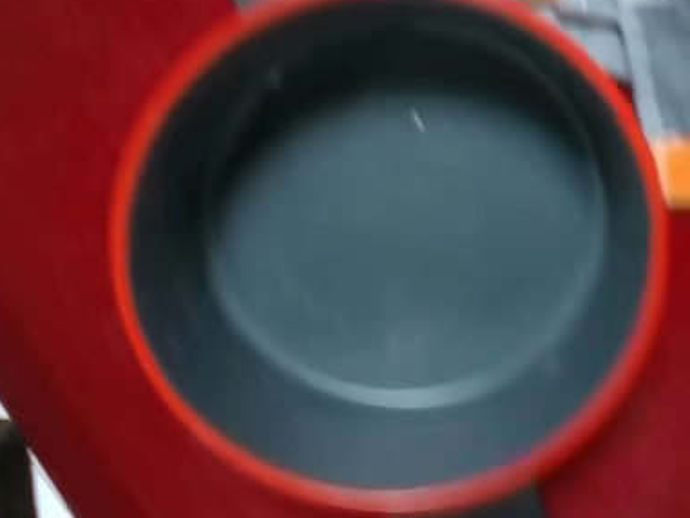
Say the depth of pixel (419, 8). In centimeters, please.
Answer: About 29.2 centimeters
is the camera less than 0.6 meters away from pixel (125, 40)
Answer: Yes
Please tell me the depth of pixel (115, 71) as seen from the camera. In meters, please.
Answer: About 0.352 meters
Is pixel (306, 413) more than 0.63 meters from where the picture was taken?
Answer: No
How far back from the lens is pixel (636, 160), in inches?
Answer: About 10.9 inches
